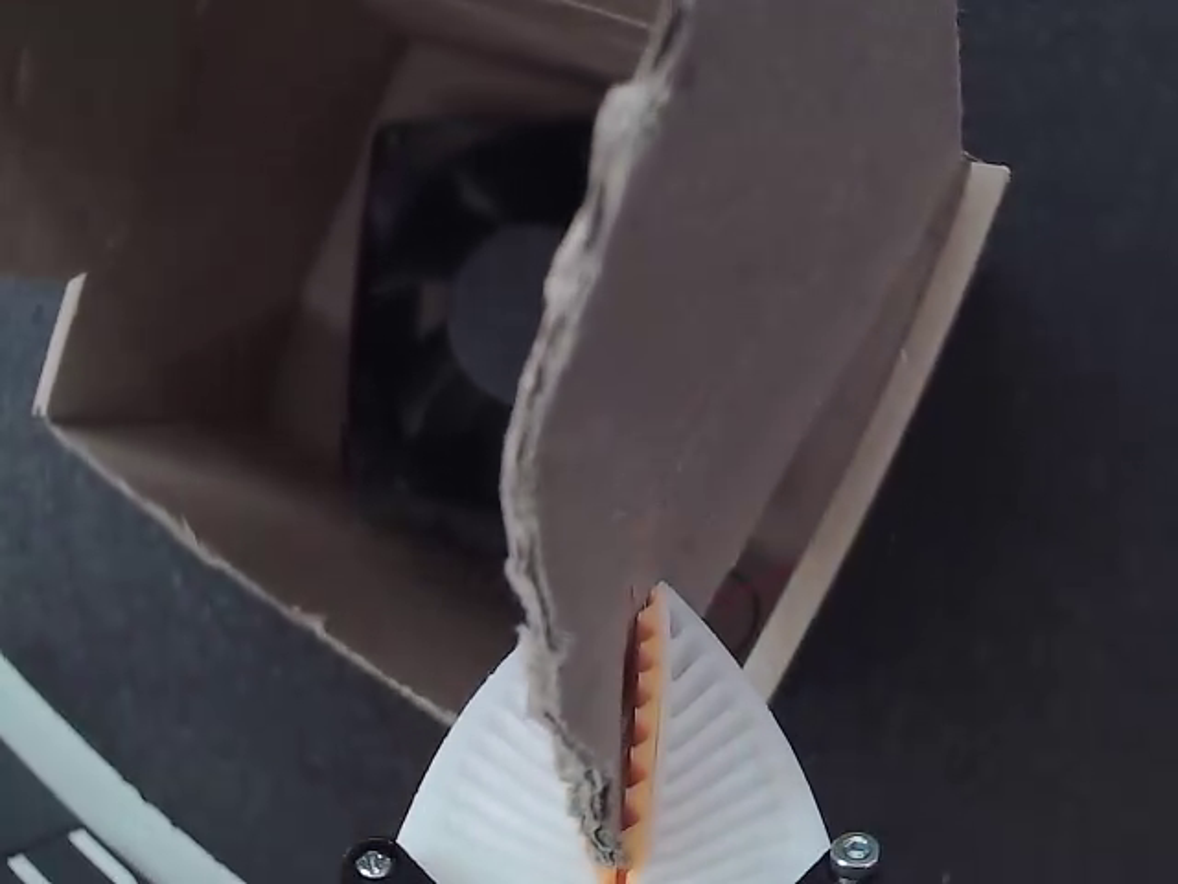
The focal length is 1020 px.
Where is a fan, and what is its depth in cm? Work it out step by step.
Location: (472, 197)
Opposite edges: (433, 532), (484, 123)
Apparent size = sqrt((484 - 433)^2 + (532 - 123)^2) = 412 px
Actual size: about 10.2 cm
Distance from the camera = focal length * actual size / apparent size = 1020 * 10.2 / 412 = 25.3 cm
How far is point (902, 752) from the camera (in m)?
0.23
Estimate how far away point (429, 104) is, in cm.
26.0
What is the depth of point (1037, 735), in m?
0.22
